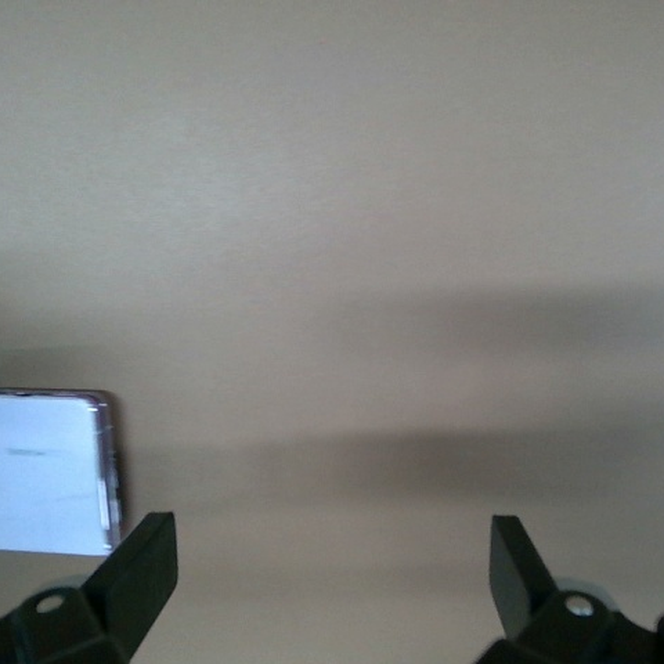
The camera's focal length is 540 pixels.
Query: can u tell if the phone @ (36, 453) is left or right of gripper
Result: left
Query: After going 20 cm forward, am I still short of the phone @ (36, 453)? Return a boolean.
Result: False
